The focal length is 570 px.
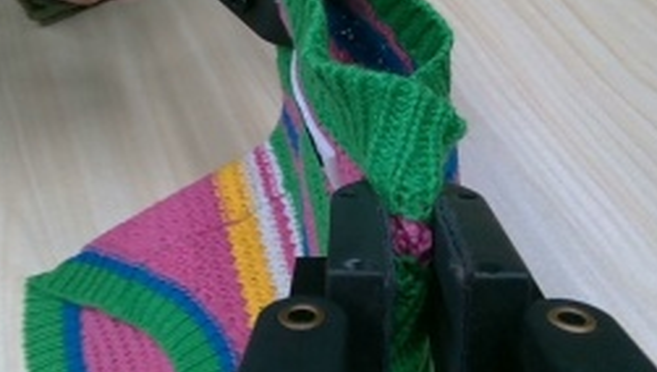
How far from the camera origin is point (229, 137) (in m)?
0.284

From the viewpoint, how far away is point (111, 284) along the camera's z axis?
0.806 feet

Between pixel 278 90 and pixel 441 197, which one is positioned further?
pixel 278 90

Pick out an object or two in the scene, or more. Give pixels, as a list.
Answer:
- collar [367, 66]

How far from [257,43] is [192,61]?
0.123 ft

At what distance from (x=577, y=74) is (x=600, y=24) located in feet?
0.120

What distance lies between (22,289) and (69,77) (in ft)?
0.415

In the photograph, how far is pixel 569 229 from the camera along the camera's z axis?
9.17 inches

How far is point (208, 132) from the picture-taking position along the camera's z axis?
0.288m

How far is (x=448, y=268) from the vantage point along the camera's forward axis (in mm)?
80

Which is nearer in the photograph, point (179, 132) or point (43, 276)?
point (43, 276)

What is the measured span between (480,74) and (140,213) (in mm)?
176

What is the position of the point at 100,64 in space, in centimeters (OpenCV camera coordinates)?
(-12.9, -6.9, 32.5)

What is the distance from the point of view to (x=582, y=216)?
235mm

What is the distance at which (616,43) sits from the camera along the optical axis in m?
0.279

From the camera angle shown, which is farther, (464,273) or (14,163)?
(14,163)

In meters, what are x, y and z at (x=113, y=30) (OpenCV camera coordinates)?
(-0.126, -0.092, 0.338)

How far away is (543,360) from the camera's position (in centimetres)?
6.1
